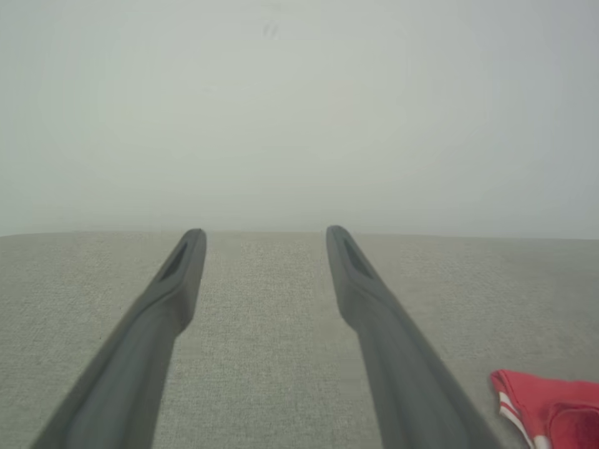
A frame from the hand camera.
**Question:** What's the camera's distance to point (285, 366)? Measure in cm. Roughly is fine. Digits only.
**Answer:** 23

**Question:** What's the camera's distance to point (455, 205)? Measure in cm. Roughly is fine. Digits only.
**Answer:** 62

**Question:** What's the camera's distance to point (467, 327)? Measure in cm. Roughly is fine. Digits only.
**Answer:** 28

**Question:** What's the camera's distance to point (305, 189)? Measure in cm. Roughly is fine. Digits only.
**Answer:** 56

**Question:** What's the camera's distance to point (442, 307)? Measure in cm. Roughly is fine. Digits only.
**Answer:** 31

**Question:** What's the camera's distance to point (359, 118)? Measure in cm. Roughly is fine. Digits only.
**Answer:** 51

